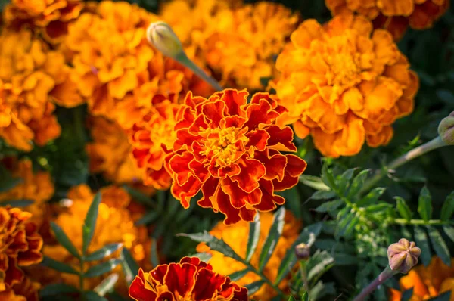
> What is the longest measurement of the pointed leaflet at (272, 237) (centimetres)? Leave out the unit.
2.5
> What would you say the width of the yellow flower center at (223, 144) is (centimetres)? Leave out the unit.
1.5
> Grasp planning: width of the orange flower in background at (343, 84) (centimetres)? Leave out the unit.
5.1
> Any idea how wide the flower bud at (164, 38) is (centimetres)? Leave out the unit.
0.9
